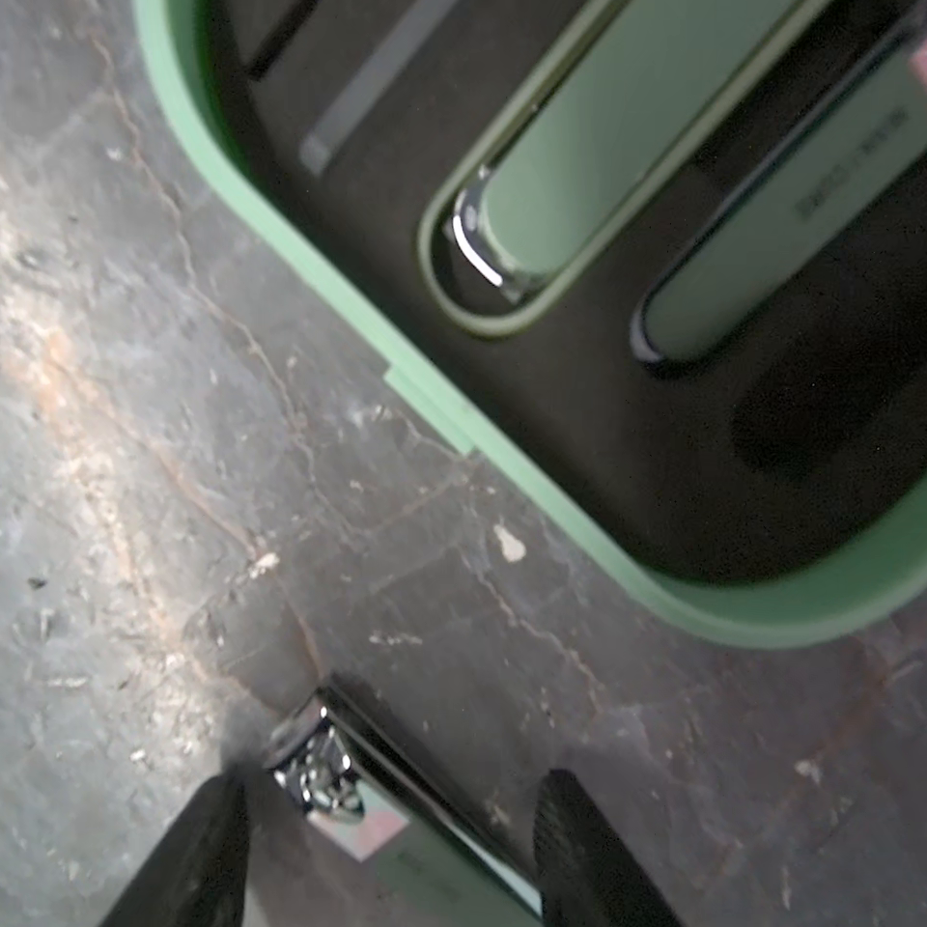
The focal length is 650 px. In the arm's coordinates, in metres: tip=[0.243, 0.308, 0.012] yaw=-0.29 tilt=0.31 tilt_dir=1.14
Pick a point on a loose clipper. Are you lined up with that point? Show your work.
Loose clipper: pixel (385, 839)
Spot straight below the gripper: (396, 829)
Gap right in the image ≈ -0.002 m
Gap up in the image ≈ -0.002 m
Image right, in the arm's axes = (cos(yaw), sin(yaw)) = (cos(-0.29), sin(-0.29)) = (0.958, -0.286)
Image up, in the arm's axes = (-sin(yaw), cos(yaw)) = (0.286, 0.958)
Move = gap right × image right + gap up × image up = -0.002 × (0.958, -0.286) + (-0.002) × (0.286, 0.958) = (-0.002, -0.001) m
Goal = tip + move = (0.243, 0.308) + (-0.002, -0.001) = (0.241, 0.307) m
Distance to move = √((-0.002)² + (-0.001)²) = 0.002 m
Lined up (within 0.02 m)? 0.002 < 0.02, so yes
